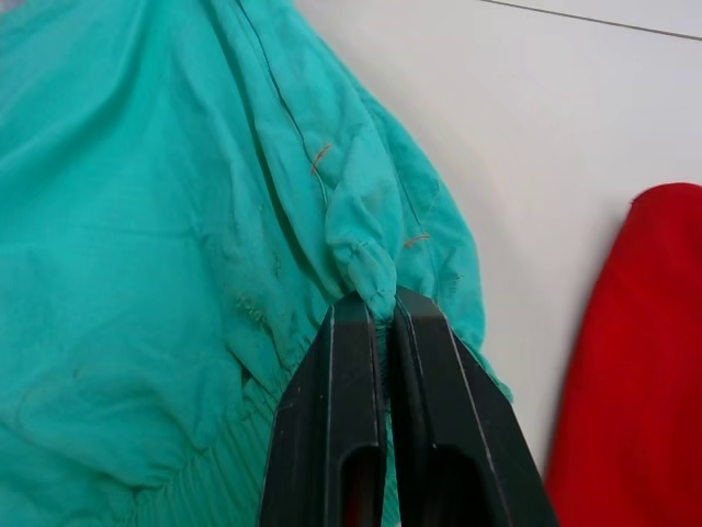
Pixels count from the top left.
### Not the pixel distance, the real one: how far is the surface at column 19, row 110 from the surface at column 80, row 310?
12.4 cm

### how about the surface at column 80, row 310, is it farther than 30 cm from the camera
no

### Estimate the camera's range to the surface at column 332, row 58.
15.7 cm

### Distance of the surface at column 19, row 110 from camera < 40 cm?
yes

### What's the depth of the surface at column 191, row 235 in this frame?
15.3 cm

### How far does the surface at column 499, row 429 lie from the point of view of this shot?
6.0 cm

